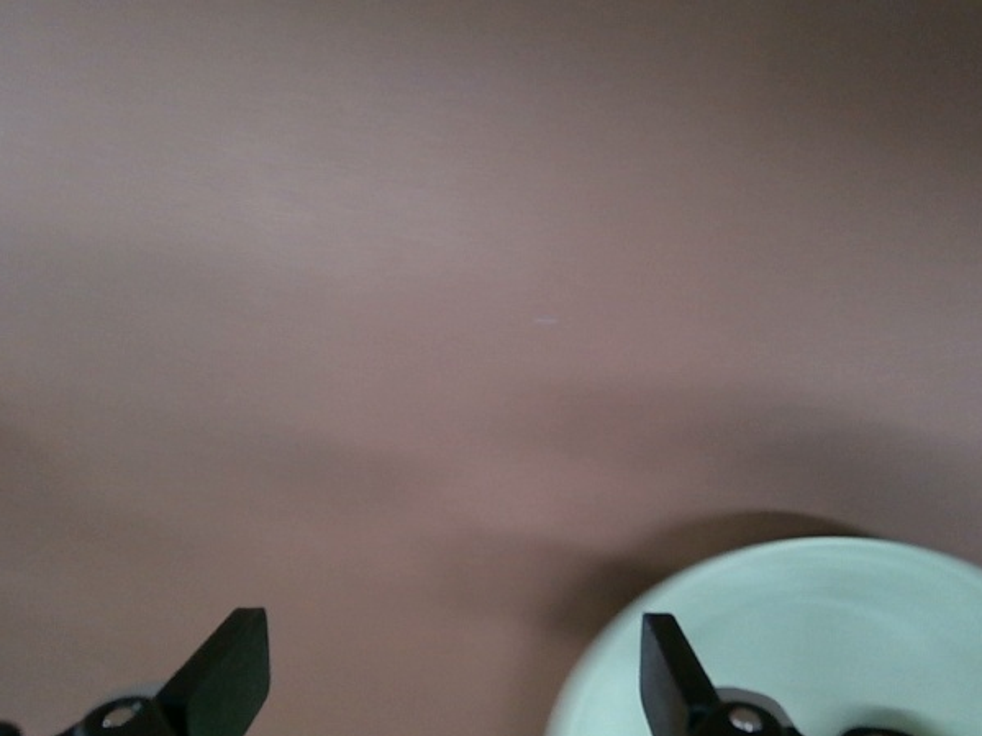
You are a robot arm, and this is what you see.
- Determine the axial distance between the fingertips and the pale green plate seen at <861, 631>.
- Around 10.2 cm
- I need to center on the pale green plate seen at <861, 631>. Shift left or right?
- Right
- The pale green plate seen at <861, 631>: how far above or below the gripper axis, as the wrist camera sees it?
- 5.5 cm down
